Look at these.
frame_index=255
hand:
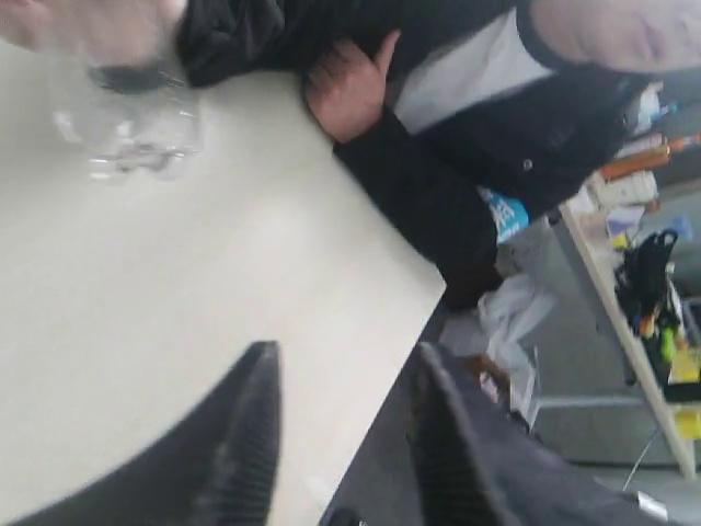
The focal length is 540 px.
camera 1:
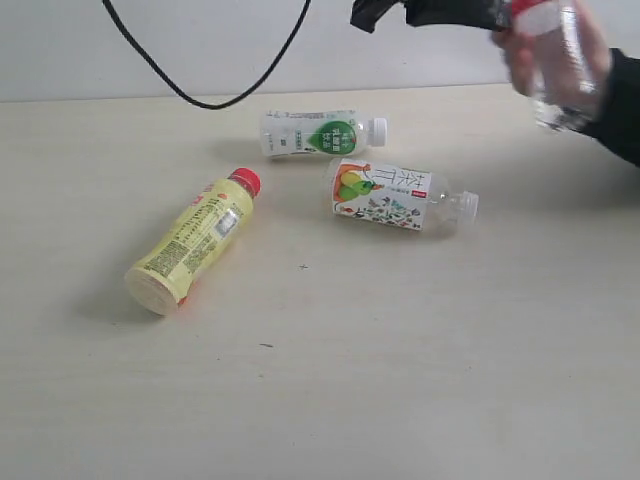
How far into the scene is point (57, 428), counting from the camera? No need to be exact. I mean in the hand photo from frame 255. 14 inches
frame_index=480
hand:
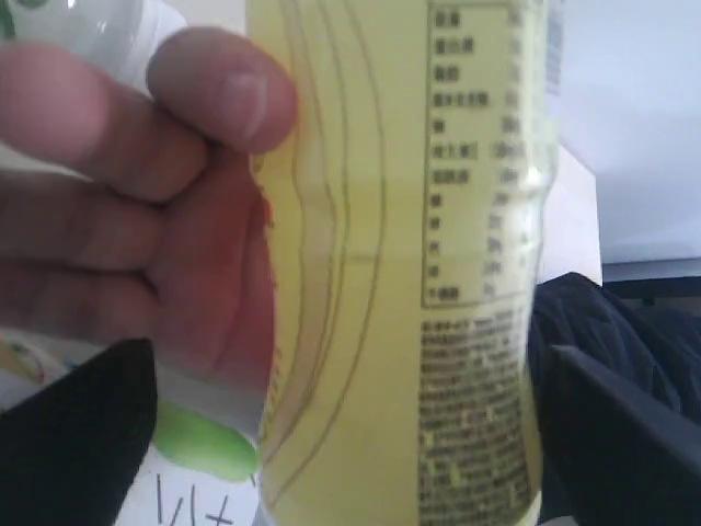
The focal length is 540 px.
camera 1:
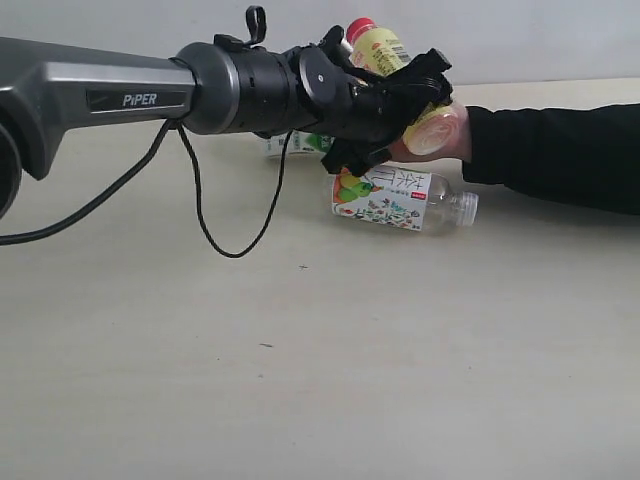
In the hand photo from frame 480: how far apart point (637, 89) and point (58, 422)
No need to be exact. 21 inches
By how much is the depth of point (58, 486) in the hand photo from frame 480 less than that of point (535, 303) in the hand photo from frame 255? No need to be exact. 70 inches
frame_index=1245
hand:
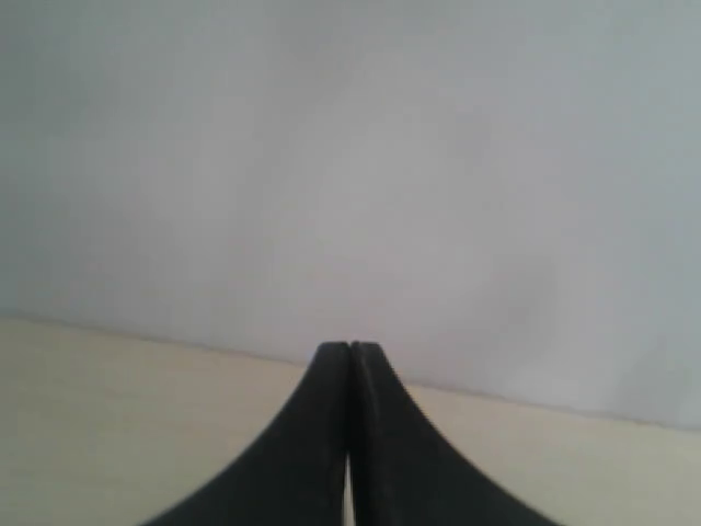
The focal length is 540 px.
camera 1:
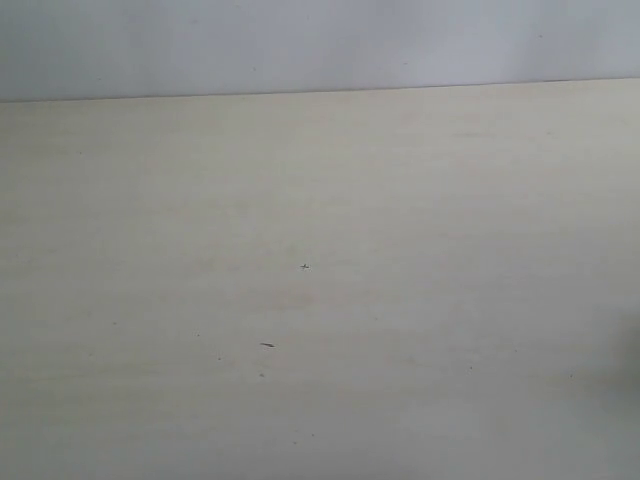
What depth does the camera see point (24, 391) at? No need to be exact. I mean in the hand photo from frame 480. 5 inches
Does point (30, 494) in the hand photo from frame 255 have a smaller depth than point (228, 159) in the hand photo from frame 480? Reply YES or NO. NO
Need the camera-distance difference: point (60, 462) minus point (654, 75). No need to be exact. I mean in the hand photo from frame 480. -15 inches
